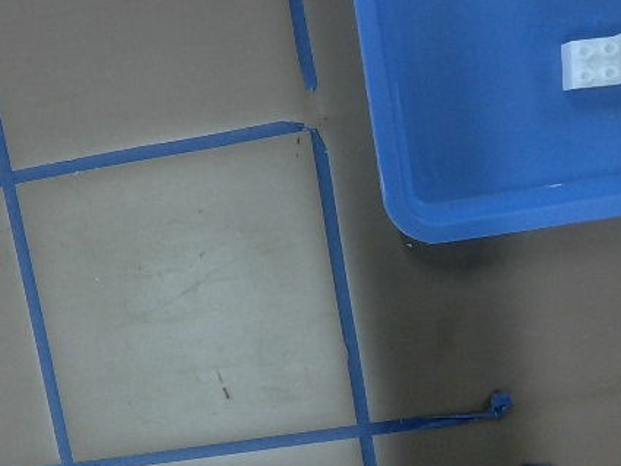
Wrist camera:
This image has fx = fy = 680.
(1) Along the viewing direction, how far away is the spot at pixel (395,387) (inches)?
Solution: The depth is 20.7 in.
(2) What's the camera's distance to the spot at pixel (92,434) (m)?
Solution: Maybe 0.535 m.
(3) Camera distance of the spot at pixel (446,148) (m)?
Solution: About 0.502 m from the camera.
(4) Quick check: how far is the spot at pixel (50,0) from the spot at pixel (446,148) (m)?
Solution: Straight line: 0.312 m.
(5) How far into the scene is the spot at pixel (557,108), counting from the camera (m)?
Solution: Maybe 0.497 m.
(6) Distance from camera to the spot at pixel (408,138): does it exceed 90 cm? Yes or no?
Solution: no
